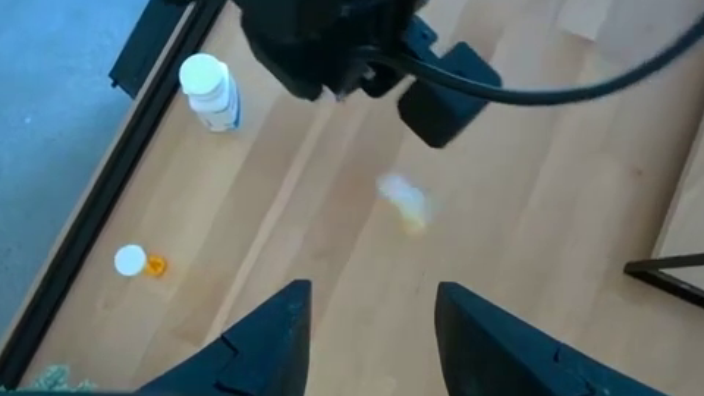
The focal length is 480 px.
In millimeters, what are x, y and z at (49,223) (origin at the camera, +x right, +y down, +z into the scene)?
(-798, 67, 1207)

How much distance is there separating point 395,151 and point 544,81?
17.6cm

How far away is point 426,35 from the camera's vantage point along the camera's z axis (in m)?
0.31

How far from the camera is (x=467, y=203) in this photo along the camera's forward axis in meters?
0.48

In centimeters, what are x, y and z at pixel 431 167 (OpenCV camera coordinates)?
(8.1, -3.0, 49.2)

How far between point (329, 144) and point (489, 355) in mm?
428

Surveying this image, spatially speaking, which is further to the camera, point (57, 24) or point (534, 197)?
point (57, 24)

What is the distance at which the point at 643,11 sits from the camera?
0.53 meters

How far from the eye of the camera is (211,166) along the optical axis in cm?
48.8

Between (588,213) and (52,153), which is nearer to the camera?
(588,213)

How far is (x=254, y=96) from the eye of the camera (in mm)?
505

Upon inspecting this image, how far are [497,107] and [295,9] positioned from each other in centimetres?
36.1

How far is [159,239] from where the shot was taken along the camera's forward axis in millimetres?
468

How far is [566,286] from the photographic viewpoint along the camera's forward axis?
46.9 centimetres

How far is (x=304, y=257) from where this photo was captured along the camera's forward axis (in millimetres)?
469

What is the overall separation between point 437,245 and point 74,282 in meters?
0.36

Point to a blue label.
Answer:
(217, 116)

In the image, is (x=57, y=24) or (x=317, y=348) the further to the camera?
(x=57, y=24)
